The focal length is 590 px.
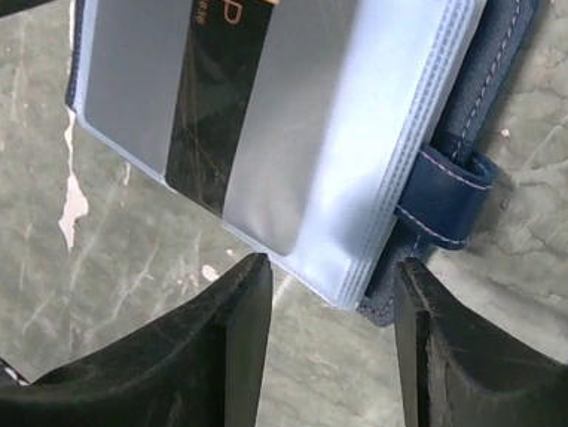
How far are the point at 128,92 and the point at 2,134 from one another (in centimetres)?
11.5

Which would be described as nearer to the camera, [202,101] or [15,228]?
[202,101]

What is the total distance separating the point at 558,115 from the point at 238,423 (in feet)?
0.320

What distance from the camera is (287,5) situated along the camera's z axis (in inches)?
6.04

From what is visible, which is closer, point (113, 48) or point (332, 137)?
point (332, 137)

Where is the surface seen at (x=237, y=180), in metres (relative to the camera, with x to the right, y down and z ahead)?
(-0.014, -0.010, 0.182)

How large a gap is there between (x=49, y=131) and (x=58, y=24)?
0.155 feet

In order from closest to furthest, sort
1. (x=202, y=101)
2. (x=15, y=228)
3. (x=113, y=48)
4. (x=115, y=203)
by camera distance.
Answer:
(x=202, y=101)
(x=113, y=48)
(x=115, y=203)
(x=15, y=228)

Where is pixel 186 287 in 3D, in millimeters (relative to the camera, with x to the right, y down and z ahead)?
(-37, 29, 233)

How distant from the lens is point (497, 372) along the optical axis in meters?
0.070

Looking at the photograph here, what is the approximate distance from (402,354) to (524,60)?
0.074 meters

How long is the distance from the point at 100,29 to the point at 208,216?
0.073 meters

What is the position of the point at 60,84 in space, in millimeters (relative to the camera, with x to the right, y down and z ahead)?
(-90, -53, 248)

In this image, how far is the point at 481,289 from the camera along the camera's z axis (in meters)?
0.155

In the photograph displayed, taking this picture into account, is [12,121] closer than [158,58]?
No

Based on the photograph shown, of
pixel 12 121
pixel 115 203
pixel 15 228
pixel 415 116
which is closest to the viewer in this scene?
pixel 415 116

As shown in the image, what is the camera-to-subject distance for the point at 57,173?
26.8cm

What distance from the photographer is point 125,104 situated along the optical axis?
0.676ft

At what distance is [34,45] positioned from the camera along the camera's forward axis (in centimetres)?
25.2

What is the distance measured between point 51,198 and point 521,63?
217mm

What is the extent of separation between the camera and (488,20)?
12.7 centimetres

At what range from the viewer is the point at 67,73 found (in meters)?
0.243

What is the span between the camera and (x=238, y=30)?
0.544 feet
